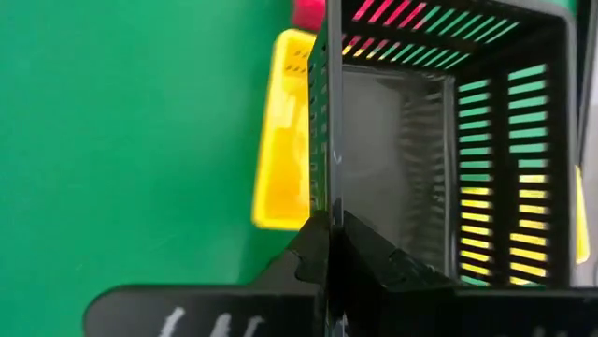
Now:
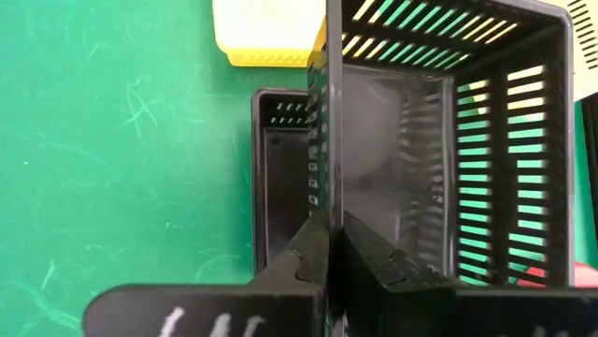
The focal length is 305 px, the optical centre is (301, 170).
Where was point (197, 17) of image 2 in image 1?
[238, 159]
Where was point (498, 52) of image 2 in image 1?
moved
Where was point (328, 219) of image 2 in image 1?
on the gripper
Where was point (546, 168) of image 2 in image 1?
moved
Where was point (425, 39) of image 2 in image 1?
moved
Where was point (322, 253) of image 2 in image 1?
on the gripper
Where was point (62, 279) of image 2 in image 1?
out of view
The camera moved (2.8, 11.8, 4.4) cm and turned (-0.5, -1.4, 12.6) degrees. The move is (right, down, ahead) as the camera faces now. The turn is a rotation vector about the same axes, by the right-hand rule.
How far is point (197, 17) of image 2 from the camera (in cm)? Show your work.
Match in image 1: (238, 159)
Lens distortion: small
Corrected for the turn = (238, 159) rotated by (0.5, 1.4, -12.6) degrees = (244, 170)
Parallax in y = 170 - 17 = 153 px
Pixels from centre = 170 - 170 = 0 px
Depth = (focal length * move down - pixels from centre * move ahead) / parallax = (305 * 11.8 - 0 * 4.4) / 153 = (3599 - 0) / 153 = 3599 / 153 = 23.5 cm
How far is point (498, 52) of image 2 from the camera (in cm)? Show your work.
Match in image 1: it moved, so can't triangulate
Depth by eye ~ 16.0 cm
